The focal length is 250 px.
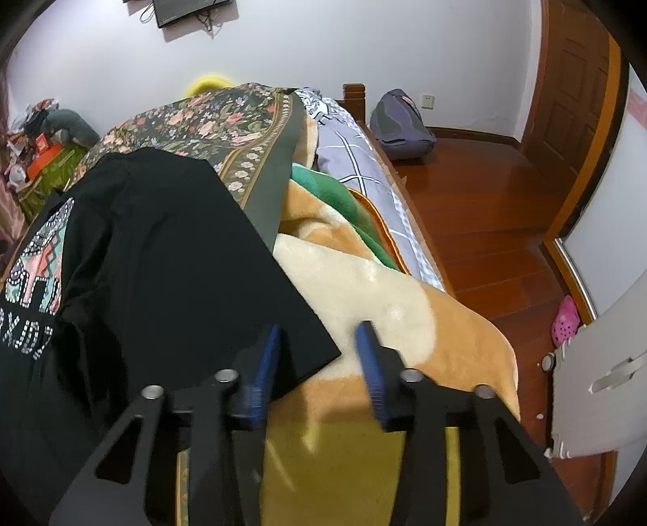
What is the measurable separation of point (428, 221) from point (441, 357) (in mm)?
938

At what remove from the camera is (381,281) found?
0.13 metres

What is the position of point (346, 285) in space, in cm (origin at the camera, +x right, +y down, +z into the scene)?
(1.5, 0.9, 12.7)

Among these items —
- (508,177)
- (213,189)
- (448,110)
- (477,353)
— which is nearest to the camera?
(477,353)

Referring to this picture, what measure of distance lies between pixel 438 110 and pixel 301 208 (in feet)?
5.31

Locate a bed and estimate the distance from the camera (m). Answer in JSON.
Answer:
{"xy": [388, 190], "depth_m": 0.318}

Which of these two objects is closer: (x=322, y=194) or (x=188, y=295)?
(x=188, y=295)

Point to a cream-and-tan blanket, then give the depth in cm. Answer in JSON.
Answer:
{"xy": [376, 283], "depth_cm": 12.7}

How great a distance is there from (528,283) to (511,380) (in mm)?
907

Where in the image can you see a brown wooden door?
(574,97)

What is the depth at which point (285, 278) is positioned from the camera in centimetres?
13.1

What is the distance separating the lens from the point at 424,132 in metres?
1.02

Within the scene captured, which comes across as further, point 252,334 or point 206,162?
point 206,162

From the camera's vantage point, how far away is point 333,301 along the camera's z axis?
12.4 cm

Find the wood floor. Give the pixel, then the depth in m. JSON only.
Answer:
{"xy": [485, 210], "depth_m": 0.940}

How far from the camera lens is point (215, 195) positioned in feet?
0.55

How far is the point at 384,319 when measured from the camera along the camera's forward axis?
0.12 m

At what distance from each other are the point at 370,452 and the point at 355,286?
0.09 meters

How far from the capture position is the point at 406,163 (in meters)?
1.16

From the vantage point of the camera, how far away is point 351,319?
120mm

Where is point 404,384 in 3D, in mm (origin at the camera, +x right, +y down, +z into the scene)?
(29, 38, 72)
